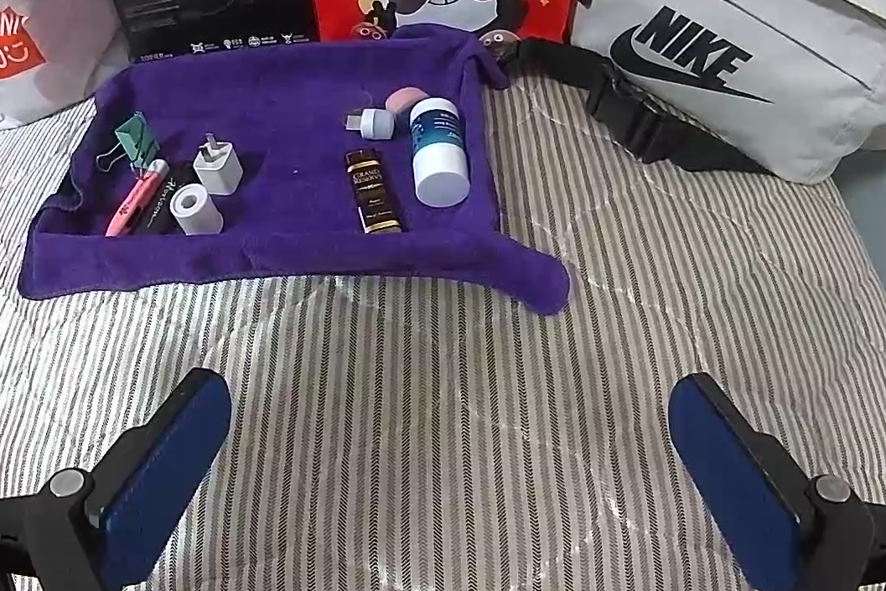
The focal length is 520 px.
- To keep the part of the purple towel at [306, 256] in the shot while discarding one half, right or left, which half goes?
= right
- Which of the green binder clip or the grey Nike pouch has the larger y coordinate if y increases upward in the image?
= the grey Nike pouch
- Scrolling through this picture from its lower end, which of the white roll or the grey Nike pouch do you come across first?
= the white roll
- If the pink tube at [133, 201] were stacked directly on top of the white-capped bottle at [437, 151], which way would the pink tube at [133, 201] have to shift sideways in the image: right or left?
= right
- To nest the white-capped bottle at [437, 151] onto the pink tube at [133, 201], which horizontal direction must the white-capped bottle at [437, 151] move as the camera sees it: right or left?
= left
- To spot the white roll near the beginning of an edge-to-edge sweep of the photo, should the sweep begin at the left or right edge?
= left
